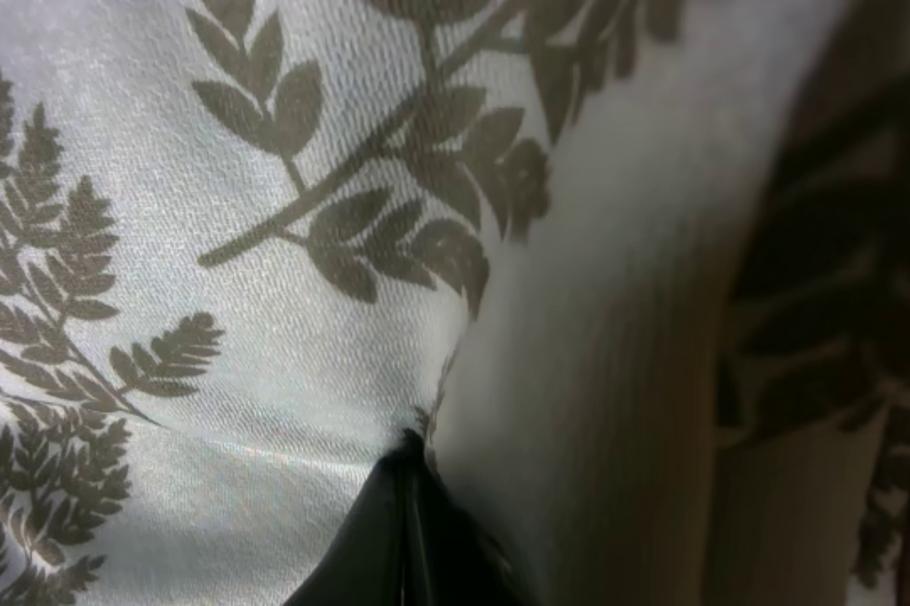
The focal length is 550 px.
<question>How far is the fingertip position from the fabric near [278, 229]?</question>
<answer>51 mm</answer>
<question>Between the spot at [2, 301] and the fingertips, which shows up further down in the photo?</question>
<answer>the fingertips</answer>
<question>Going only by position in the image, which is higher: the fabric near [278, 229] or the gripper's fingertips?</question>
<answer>the fabric near [278, 229]</answer>
